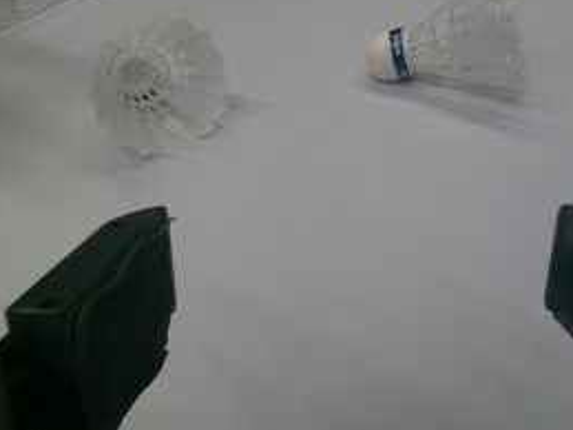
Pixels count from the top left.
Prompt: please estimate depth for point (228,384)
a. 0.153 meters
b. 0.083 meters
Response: a

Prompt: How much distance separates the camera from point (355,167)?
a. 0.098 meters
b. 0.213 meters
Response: b

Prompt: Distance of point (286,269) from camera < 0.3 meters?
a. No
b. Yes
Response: b

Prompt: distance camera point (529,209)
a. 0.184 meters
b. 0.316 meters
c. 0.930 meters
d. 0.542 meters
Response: a

